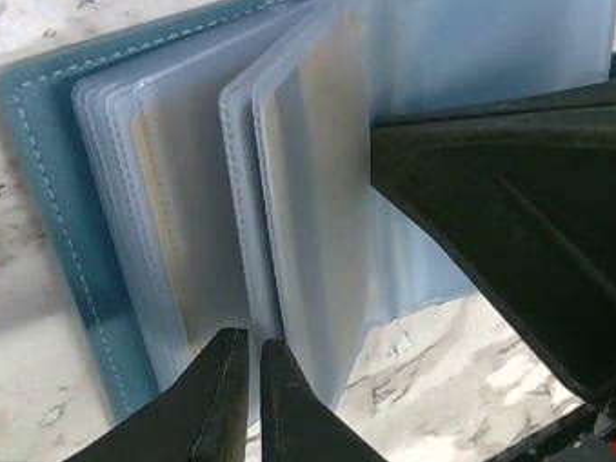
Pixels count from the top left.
Point <347, 91> is further than point <302, 111> by how much?
[A] 1.3 centimeters [B] 2.4 centimeters [C] 4.4 centimeters [D] 7.8 centimeters
[B] 2.4 centimeters
What distance separates point <337, 170> from the camera?
[A] 15.6 centimeters [B] 28.7 centimeters
[A] 15.6 centimeters
Which is farther away in this picture, point <108, 210> or point <484, 393>?
[A] point <484, 393> [B] point <108, 210>
[A] point <484, 393>
What's the distance between point <146, 335> and point <484, 393>?
[A] 26.5 centimeters [B] 16.0 centimeters
[B] 16.0 centimeters
camera to point <413, 241> distance pls
[A] 20.1 centimeters [B] 11.2 centimeters
[A] 20.1 centimeters
